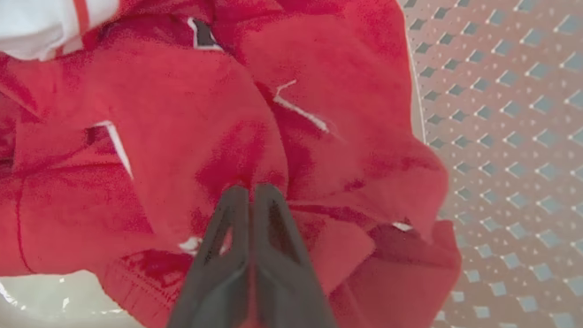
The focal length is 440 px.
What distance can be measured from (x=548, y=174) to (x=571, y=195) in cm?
1.3

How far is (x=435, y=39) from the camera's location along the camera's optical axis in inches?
9.16

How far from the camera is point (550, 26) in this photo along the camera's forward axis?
0.171 m

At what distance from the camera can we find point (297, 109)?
0.156 m

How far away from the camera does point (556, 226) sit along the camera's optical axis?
0.579 ft

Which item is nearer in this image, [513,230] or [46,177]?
[46,177]

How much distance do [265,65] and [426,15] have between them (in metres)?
0.115

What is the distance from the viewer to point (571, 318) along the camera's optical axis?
16.1 centimetres

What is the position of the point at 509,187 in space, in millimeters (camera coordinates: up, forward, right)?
(-11, 202, 98)

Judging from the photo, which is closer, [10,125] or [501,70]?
[10,125]

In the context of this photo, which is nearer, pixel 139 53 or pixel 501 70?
pixel 139 53

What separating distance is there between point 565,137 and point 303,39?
0.107 m

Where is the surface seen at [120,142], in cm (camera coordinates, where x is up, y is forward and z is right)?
(0.7, 13.9, -5.6)

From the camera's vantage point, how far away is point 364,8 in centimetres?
18.0

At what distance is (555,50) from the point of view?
0.172m

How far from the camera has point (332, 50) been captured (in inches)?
6.51

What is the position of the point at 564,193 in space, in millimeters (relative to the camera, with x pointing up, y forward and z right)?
(-11, 173, 105)

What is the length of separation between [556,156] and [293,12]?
118mm

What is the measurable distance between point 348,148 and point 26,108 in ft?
0.378

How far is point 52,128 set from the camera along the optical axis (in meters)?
0.157

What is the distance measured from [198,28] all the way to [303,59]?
41mm
